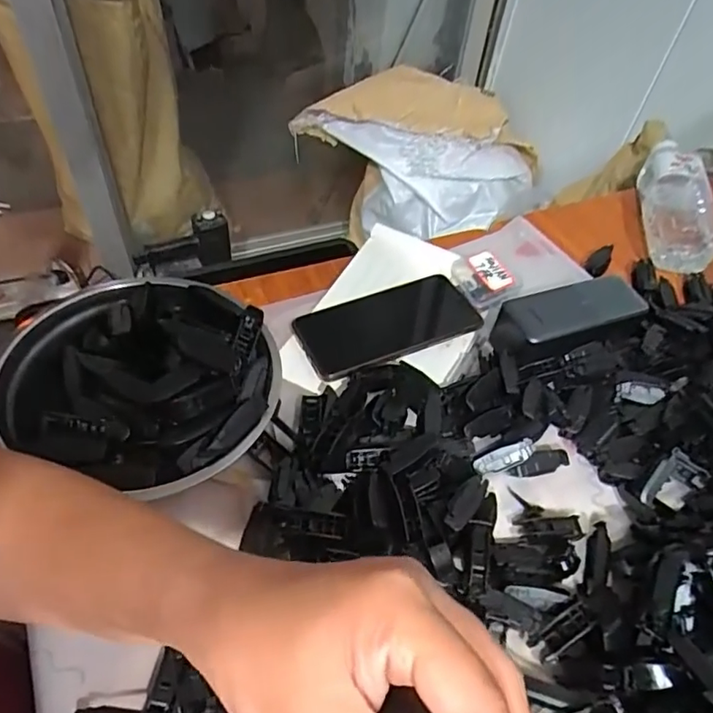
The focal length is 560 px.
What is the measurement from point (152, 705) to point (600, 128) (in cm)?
166.8

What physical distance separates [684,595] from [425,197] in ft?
3.04

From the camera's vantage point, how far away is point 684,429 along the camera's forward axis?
454 mm

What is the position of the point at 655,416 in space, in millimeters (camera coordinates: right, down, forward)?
(246, 50, 464)

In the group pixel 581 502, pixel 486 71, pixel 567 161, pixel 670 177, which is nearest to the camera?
pixel 581 502

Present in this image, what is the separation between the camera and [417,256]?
22.28 inches

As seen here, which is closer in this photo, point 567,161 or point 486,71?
point 486,71

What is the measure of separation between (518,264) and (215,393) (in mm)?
380

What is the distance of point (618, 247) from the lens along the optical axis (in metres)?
0.62

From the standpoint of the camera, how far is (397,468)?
38.4 centimetres

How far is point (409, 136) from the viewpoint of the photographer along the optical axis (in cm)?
107.5

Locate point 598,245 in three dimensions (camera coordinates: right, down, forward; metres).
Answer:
(0.265, -0.121, 0.625)

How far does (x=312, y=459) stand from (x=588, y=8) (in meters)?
1.27

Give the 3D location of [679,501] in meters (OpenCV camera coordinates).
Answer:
(0.253, 0.114, 0.438)

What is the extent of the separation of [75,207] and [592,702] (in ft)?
4.62

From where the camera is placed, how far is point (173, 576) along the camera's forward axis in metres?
0.20

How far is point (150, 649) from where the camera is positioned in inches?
13.15

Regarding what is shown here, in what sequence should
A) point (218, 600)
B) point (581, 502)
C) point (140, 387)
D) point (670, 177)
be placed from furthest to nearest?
point (670, 177) > point (581, 502) > point (140, 387) > point (218, 600)

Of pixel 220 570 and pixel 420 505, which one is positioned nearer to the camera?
pixel 220 570

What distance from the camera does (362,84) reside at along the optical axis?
3.694 feet

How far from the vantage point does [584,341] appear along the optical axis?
492 mm

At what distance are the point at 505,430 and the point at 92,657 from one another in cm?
33.4

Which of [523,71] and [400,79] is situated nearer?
[400,79]
